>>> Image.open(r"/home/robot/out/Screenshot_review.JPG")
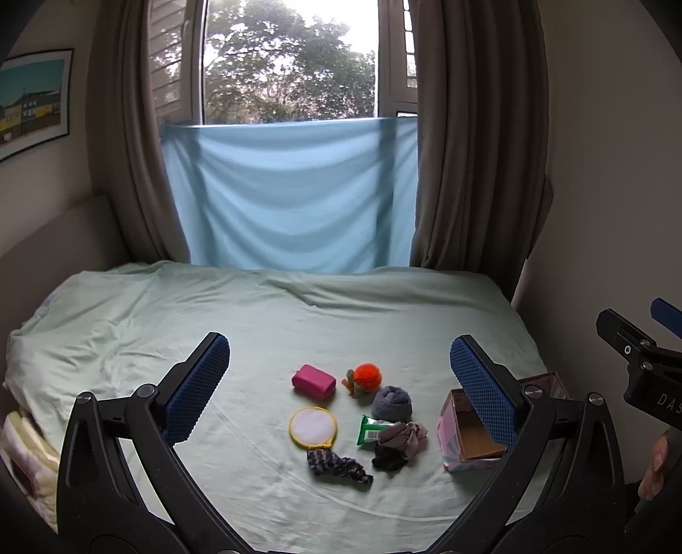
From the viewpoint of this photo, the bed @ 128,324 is 74.5 cm away.
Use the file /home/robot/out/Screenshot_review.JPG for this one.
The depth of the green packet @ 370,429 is 47.3 cm.
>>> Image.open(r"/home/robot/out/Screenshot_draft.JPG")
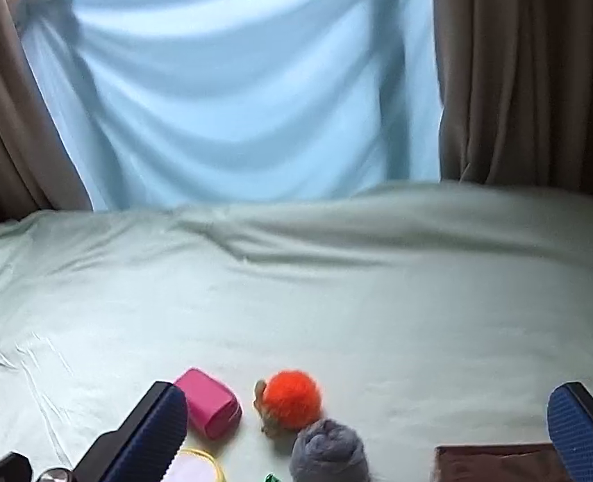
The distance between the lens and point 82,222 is 104.8 cm.
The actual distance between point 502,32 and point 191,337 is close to 73.0 cm.
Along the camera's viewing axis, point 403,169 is 104.7 cm out.
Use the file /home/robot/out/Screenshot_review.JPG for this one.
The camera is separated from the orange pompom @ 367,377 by 57.2 cm.
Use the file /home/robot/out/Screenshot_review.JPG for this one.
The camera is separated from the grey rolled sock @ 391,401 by 50.9 cm.
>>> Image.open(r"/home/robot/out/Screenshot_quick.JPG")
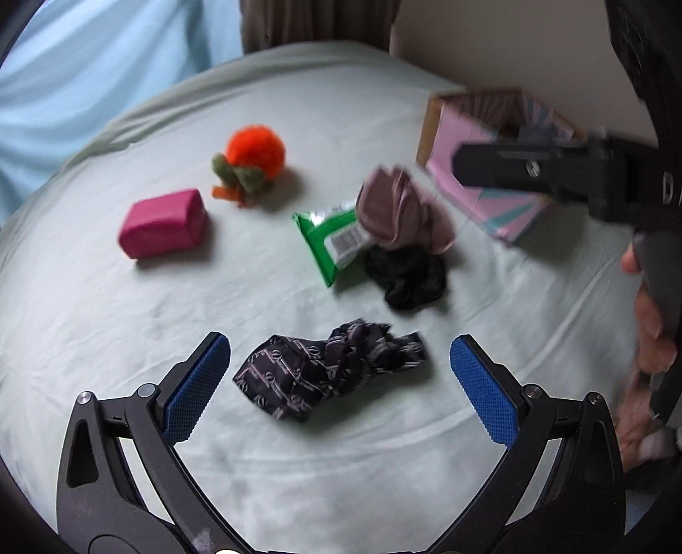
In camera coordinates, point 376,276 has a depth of 23.3 cm.
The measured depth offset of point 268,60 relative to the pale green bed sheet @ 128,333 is 30.9 cm.
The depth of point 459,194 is 27.8 cm.
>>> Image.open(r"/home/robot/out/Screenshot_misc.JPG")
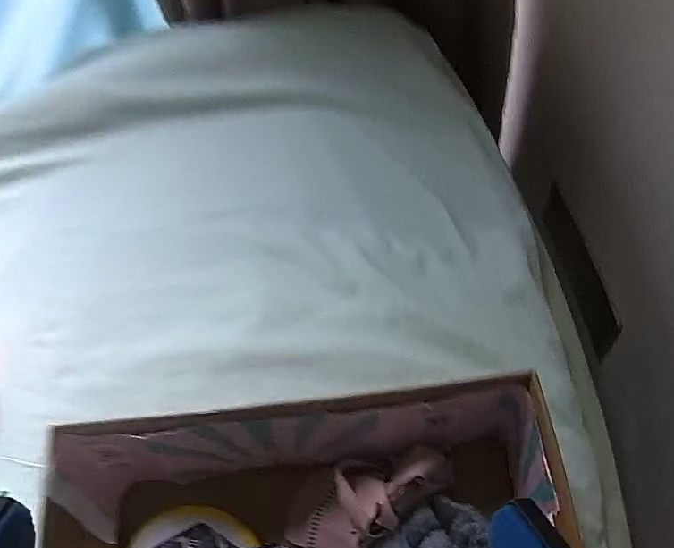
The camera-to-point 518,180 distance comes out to 87.4 cm.
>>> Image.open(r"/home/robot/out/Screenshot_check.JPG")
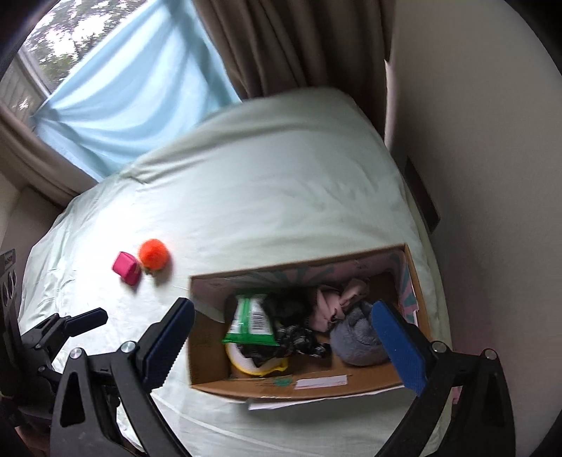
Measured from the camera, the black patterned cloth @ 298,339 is 27.7 cm away.
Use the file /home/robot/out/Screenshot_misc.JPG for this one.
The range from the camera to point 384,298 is 44.8 cm.
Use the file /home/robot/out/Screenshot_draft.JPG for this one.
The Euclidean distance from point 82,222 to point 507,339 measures 102.7 cm.
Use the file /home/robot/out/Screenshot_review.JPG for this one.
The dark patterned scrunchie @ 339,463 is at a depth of 39.2 cm.
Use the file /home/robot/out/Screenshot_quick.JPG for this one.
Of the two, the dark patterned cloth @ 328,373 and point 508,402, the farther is the dark patterned cloth @ 328,373.
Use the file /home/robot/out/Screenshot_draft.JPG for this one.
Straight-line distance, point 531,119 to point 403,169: 38.4 cm.
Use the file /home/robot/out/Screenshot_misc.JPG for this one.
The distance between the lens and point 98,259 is 49.9 cm.
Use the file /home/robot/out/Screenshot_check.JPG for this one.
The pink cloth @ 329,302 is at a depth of 27.4 cm.
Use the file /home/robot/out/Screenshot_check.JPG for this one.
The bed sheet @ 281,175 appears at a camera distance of 45.2 cm.
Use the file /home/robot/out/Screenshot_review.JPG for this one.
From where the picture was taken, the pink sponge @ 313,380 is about 59.6 cm away.
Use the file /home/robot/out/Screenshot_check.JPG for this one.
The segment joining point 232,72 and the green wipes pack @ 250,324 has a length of 68.1 cm.
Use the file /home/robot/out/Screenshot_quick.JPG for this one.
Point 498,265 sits 25.6 cm from the camera.
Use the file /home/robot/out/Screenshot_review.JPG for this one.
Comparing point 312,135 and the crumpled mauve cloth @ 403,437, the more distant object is point 312,135.
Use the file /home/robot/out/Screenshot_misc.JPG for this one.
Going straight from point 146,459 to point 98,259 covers 23.7 cm.
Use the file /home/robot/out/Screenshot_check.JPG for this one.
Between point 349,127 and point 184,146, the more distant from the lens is point 184,146.
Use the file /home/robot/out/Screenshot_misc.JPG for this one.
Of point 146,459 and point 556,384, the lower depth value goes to point 146,459.
